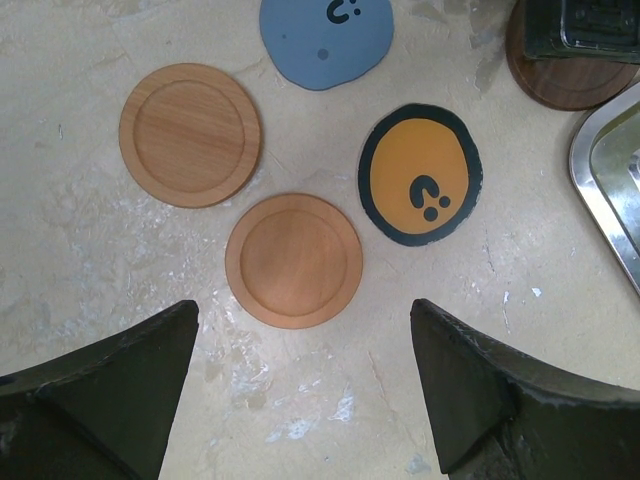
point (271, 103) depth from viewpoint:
25.0 cm
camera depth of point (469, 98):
25.3 cm
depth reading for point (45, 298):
26.0 cm
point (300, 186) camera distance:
25.7 cm
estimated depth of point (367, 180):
25.7 cm
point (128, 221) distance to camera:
25.6 cm
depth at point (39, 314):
26.2 cm
